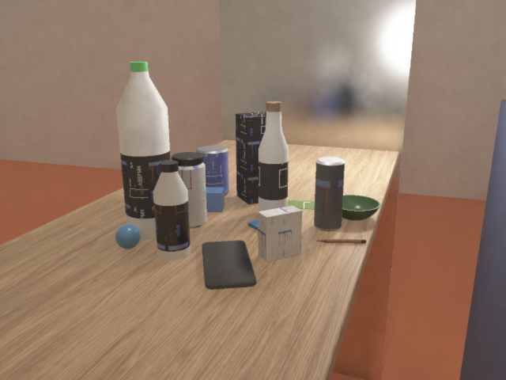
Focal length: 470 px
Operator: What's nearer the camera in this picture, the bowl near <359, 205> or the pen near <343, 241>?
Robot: The pen
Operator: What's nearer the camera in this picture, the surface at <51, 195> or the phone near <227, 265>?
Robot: The phone near <227, 265>
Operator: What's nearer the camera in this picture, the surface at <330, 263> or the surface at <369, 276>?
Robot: The surface at <330, 263>
